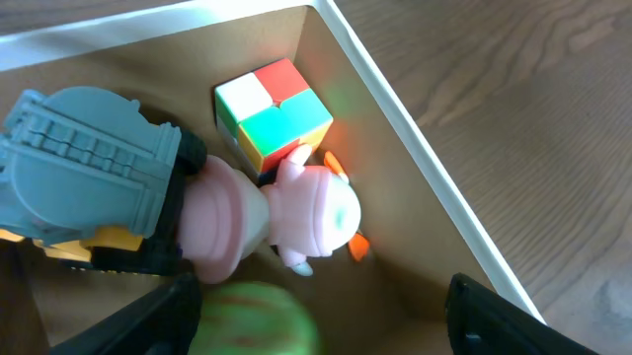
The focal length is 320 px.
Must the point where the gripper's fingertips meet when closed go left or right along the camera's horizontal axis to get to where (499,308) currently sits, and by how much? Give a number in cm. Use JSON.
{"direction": "right", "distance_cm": 4.3}

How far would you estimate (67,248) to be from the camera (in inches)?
4.76

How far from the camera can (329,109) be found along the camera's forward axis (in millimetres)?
184

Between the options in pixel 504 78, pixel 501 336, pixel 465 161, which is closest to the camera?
pixel 501 336

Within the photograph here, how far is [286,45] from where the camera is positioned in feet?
0.593

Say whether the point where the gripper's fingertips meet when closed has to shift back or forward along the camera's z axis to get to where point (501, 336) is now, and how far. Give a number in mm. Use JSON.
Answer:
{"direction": "back", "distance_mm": 24}

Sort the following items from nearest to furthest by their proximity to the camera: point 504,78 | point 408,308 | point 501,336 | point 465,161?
point 501,336
point 408,308
point 465,161
point 504,78

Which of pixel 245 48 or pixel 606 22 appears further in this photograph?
pixel 606 22

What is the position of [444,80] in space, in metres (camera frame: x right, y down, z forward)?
(0.116, -0.091, 0.296)

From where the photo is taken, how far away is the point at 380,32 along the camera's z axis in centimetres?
29.7

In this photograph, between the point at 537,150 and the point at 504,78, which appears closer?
the point at 537,150

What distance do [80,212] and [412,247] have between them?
0.143m

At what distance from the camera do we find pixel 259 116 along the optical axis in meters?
0.174

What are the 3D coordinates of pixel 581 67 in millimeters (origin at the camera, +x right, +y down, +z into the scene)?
(293, -124, 355)

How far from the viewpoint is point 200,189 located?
145mm

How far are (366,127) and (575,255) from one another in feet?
0.768

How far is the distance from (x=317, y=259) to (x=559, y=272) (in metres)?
0.200

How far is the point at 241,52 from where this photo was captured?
6.82 inches

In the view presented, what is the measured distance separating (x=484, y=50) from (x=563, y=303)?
0.241 m

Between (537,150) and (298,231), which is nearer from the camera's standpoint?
(298,231)

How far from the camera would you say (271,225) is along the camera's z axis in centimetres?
17.1

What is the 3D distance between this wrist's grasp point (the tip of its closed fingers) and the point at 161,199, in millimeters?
66

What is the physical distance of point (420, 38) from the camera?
30.7cm

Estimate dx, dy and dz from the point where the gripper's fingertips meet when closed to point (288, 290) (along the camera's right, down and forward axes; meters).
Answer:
(-0.018, 0.035, 0.102)

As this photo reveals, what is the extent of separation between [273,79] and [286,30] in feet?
0.091

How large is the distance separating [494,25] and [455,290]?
0.351 m

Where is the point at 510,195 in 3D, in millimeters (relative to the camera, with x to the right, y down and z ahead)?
(161, 15, 268)
